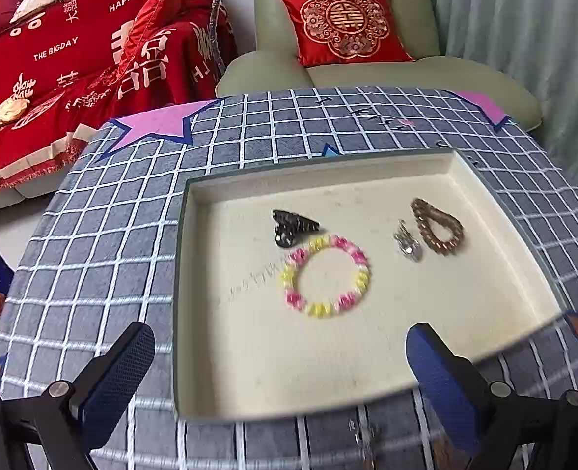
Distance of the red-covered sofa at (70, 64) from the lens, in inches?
About 41.1 in.
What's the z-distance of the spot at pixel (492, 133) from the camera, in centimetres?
About 39.3 cm.
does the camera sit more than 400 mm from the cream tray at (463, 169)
No.
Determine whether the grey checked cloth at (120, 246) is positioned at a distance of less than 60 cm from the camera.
Yes.
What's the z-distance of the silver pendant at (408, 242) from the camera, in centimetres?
About 24.5 cm.
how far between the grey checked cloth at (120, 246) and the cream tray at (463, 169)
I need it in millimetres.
About 366 mm.
